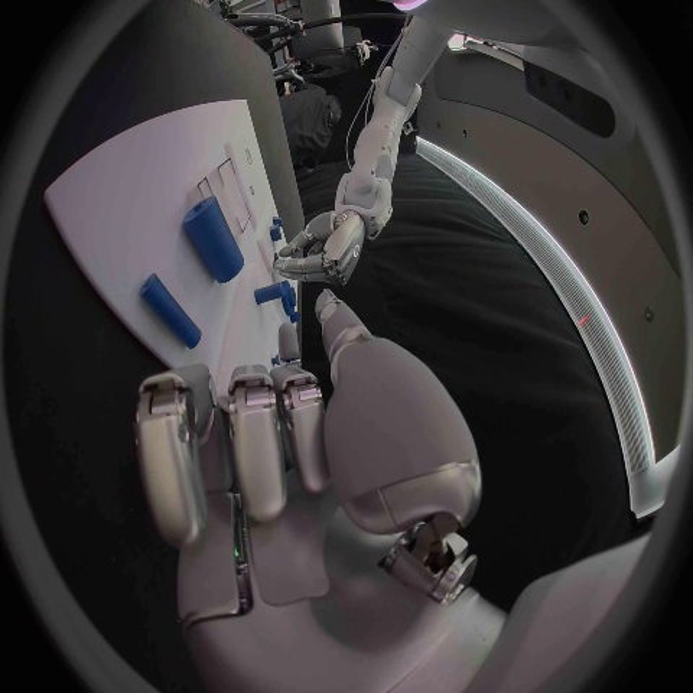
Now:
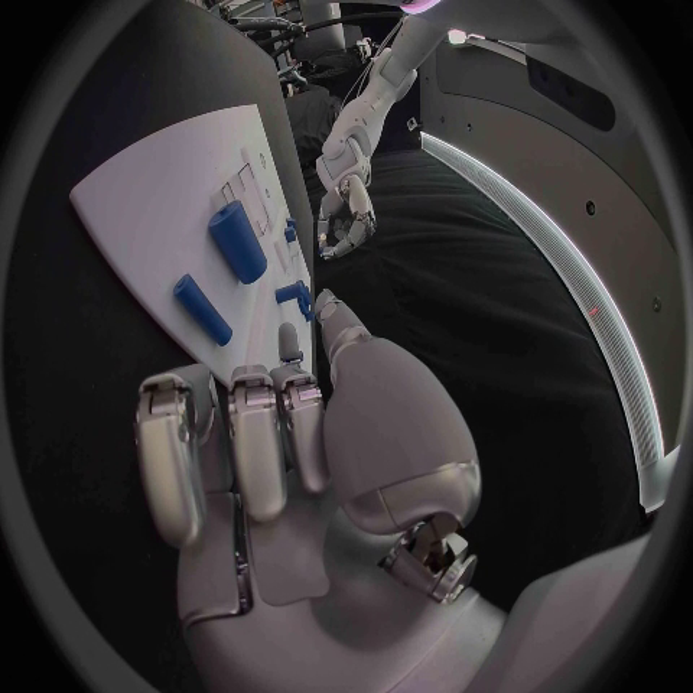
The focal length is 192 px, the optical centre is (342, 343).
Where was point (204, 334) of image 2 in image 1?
[171, 336]
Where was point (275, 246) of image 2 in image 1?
[258, 244]
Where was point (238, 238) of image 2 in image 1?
[212, 236]
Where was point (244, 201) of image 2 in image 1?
[222, 197]
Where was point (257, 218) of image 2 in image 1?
[237, 215]
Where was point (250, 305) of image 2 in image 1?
[226, 305]
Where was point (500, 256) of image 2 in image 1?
[491, 262]
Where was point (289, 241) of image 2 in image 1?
[274, 240]
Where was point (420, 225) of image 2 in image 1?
[412, 229]
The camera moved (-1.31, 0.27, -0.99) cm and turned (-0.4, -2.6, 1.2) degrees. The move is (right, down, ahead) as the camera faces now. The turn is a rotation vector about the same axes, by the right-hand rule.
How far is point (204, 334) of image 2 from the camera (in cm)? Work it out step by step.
In image 1: (171, 336)
Lens distortion: too large to triangulate
Estimated depth ≈ 11.8 cm
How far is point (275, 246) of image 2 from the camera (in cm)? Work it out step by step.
In image 1: (258, 244)
Lens distortion: too large to triangulate
Estimated depth ≈ 28.5 cm
